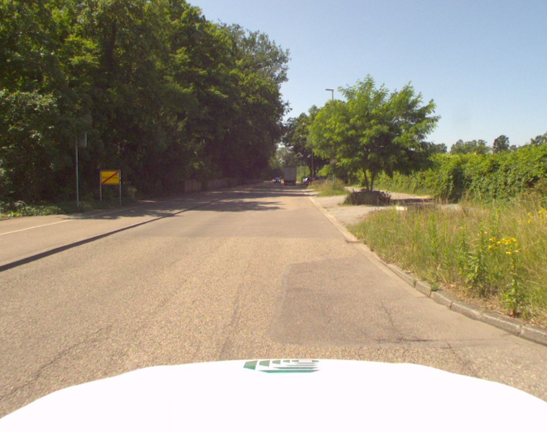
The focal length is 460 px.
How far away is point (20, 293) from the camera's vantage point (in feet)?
20.1

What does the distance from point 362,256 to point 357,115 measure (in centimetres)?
1511

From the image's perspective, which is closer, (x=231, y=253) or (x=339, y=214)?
(x=231, y=253)

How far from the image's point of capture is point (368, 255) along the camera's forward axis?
918cm

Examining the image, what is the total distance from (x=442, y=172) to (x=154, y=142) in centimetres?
1693

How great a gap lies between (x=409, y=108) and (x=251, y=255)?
16969 millimetres

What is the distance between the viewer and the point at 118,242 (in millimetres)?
10841

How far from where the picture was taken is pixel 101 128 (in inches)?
997

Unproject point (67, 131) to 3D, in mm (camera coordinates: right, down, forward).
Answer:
(-7884, -3218, 17641)

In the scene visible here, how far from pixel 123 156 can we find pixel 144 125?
523 cm

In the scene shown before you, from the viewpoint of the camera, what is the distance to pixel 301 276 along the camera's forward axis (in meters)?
7.12

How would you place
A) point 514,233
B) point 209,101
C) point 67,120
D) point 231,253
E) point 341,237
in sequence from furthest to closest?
point 209,101, point 67,120, point 341,237, point 231,253, point 514,233

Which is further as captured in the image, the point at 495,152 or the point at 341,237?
the point at 495,152

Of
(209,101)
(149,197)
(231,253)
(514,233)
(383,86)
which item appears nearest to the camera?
(514,233)

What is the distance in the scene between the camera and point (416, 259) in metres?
7.13

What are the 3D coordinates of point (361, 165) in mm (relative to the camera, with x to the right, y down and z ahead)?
(4326, -2469, 22609)

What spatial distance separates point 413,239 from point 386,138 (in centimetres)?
1556

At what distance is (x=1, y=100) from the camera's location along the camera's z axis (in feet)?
61.6

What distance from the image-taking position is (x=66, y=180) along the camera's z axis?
24020 mm

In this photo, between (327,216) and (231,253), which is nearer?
(231,253)

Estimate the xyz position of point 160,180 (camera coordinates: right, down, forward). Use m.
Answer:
(-8.39, -2.67, 34.74)

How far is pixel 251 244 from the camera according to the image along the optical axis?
34.6 feet

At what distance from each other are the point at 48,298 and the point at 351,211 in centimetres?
1635
